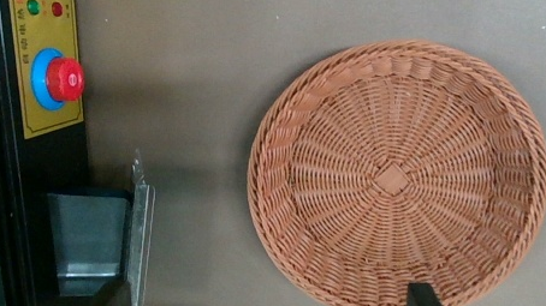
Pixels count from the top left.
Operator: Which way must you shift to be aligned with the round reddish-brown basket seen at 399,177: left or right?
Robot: right
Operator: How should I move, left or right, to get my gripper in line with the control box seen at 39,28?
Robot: left
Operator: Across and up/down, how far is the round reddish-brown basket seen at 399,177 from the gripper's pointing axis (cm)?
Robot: right 11.2 cm, then down 4.1 cm
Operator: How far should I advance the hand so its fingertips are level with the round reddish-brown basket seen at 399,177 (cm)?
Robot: 32.7 cm
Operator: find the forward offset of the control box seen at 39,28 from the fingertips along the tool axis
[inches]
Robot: 11.0 in
